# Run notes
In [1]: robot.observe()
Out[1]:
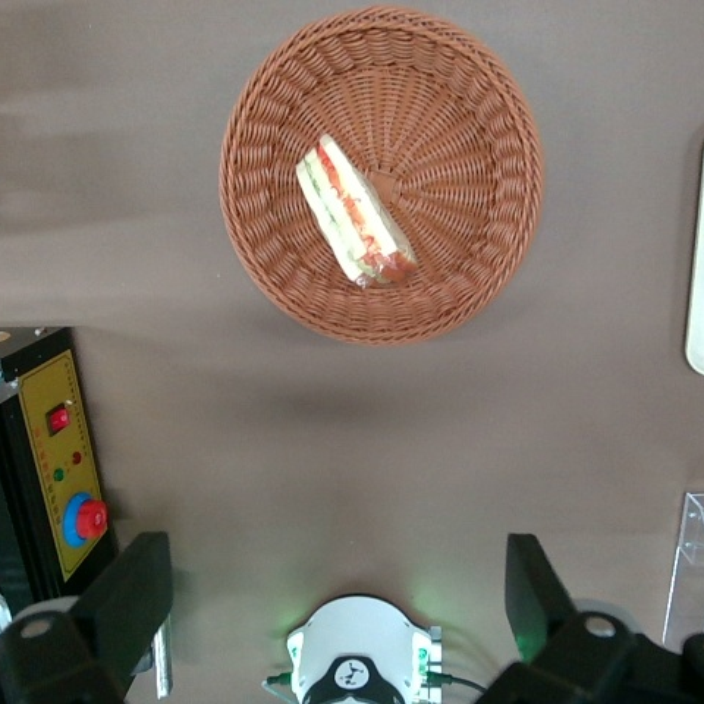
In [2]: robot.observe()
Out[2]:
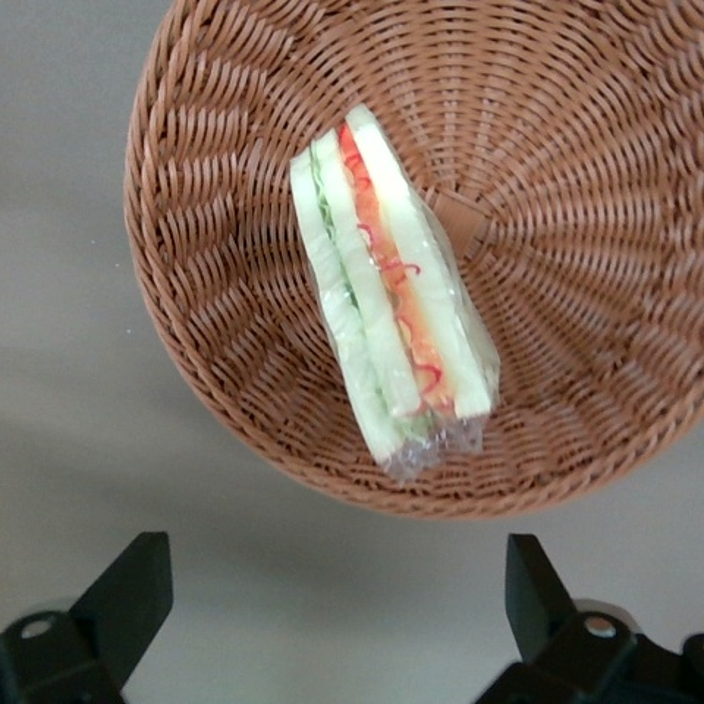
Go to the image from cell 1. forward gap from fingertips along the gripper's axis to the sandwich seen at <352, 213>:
344 millimetres
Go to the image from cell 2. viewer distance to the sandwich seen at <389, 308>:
216 millimetres
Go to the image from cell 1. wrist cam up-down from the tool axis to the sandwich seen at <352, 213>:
up 121 millimetres
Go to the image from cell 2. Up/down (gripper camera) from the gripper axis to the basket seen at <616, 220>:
up
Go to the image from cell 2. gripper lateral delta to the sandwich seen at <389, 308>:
right 14 millimetres
